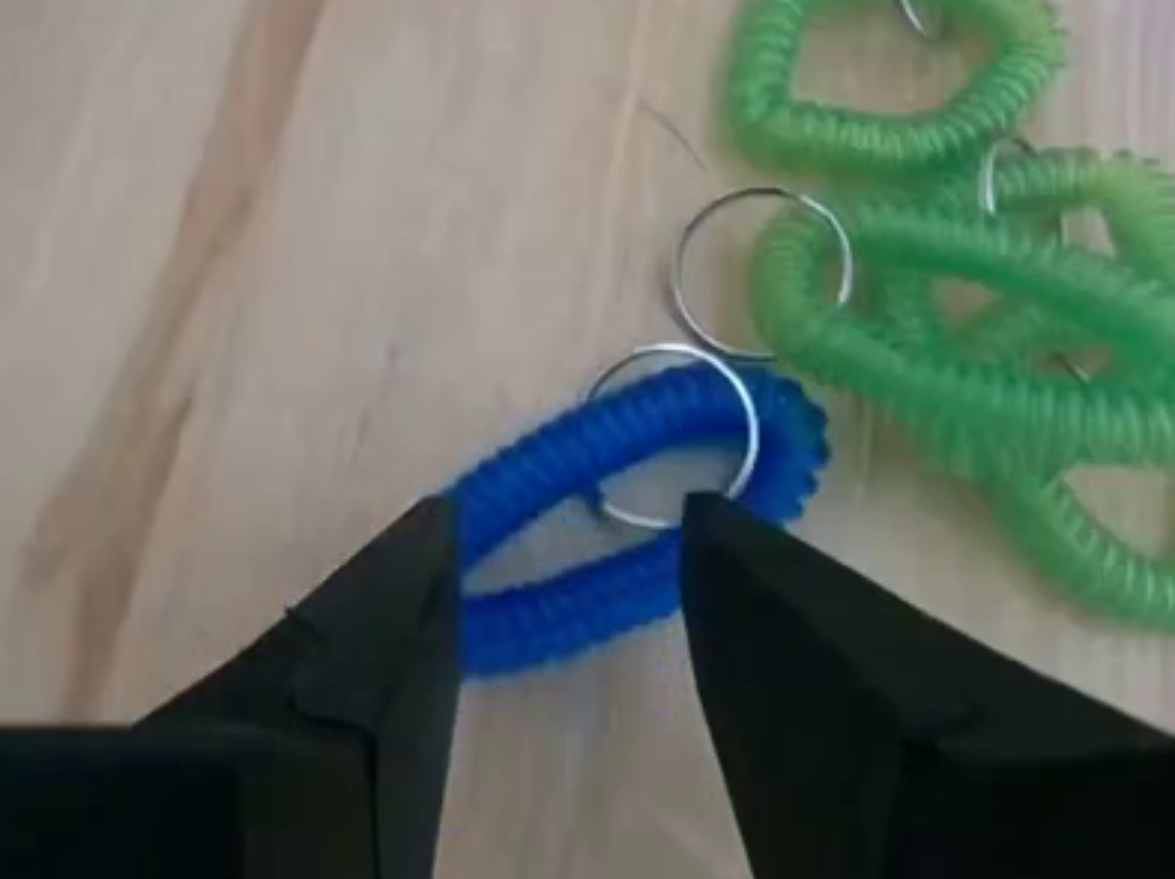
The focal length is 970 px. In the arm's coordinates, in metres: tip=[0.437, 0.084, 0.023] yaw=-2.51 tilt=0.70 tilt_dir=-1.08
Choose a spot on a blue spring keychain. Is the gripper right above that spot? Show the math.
Blue spring keychain: at (548, 614)
Going straight down, the gripper lands at: (533, 554)
Offset right in the image ≈ 0.000 m
Offset up in the image ≈ -0.008 m
Image right, in the arm's axes = (cos(yaw), sin(yaw)) = (cos(-2.51), sin(-2.51)) = (-0.807, -0.590)
Image up, in the arm's axes = (-sin(yaw), cos(yaw)) = (0.590, -0.807)
Move = offset right · image right + offset up · image up = 0.000 · (-0.807, -0.590) + (-0.008) · (0.590, -0.807) = (-0.005, 0.006) m
Goal = tip + move = (0.437, 0.084) + (-0.005, 0.006) = (0.432, 0.090) m
Distance to move = √((-0.005)² + 0.006²) = 0.008 m
Lined up (within 0.02 m)? 0.008 < 0.02, so yes
